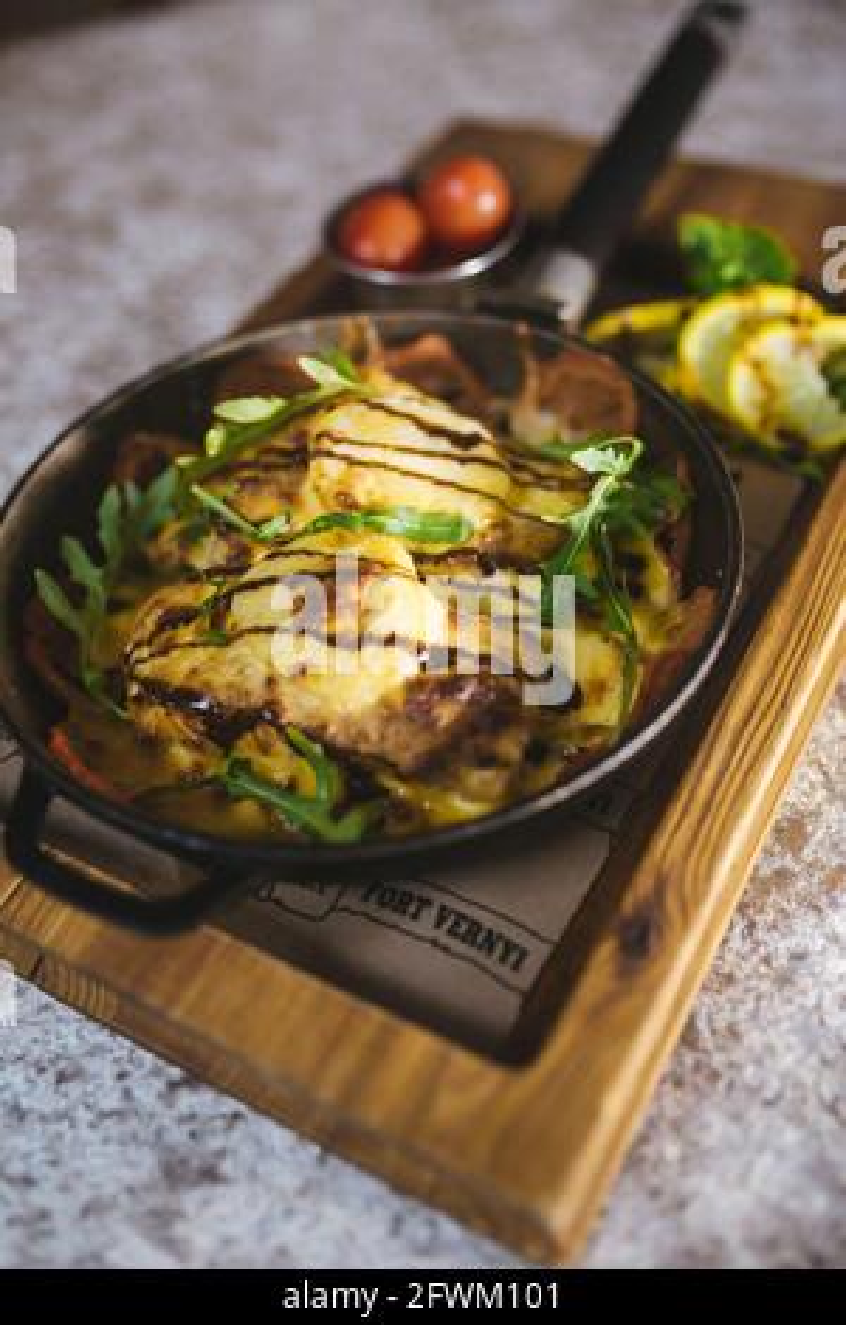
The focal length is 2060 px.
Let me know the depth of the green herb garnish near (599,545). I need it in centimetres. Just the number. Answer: 51.5
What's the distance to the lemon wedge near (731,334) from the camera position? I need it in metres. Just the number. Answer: 0.583
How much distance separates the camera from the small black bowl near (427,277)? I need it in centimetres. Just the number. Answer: 63.8
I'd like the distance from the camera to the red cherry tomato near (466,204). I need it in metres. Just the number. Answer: 0.653
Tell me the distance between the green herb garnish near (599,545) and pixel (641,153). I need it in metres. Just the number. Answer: 0.175
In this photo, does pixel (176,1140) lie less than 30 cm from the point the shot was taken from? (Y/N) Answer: N
